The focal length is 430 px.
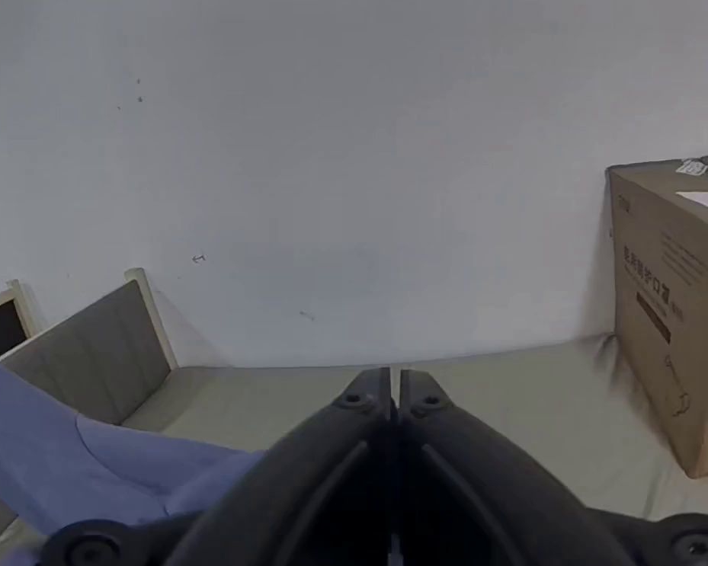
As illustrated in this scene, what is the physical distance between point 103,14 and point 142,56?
25.5 cm

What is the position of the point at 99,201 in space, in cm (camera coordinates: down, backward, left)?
(-25.4, -139.5, 92.9)

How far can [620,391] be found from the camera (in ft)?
3.01

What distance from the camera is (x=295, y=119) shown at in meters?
1.12

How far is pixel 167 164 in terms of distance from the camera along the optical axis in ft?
4.17

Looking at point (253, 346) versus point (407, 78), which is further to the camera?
point (253, 346)

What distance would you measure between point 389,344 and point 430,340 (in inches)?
4.98

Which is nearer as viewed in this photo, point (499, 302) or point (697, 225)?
point (697, 225)

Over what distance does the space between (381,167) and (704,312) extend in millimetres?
840

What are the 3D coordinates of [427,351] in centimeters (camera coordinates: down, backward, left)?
(21.2, -130.6, -22.0)

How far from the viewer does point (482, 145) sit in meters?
1.04

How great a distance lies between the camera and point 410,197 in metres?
1.14

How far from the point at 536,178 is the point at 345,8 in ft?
2.23

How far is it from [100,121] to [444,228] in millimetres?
1202

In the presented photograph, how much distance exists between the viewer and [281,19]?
3.334 feet

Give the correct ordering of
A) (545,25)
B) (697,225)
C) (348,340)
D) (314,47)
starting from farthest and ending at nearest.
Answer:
(348,340), (314,47), (545,25), (697,225)

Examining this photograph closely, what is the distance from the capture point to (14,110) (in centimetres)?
134.4

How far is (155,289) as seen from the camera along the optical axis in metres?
1.48

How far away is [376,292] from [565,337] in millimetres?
583

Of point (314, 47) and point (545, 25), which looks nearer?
point (545, 25)

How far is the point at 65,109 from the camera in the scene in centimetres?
128.7

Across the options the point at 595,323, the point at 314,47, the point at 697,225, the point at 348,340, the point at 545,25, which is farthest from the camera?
the point at 348,340

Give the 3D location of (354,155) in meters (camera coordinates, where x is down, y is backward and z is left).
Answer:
(-0.341, -1.126, 0.000)
